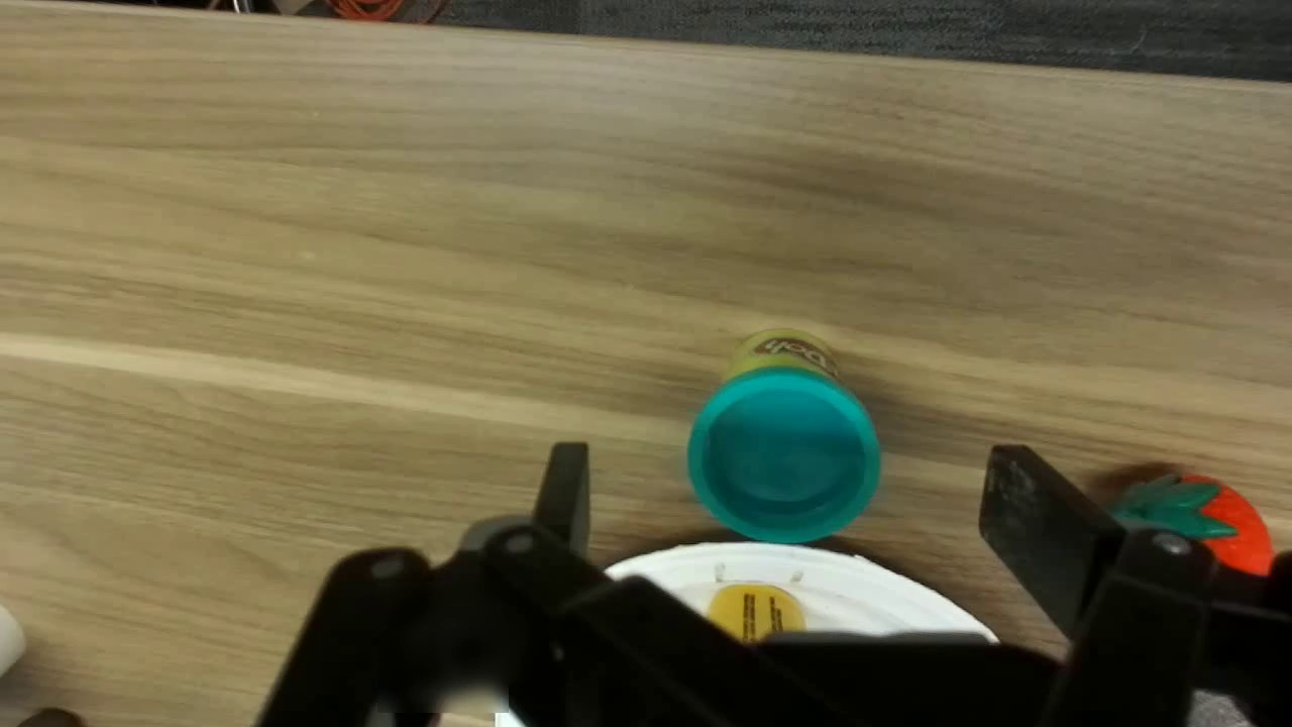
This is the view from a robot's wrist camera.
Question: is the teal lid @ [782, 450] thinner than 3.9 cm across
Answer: no

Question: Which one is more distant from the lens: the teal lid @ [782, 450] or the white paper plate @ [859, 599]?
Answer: the white paper plate

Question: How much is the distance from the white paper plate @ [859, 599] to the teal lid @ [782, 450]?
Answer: approximately 8.3 cm

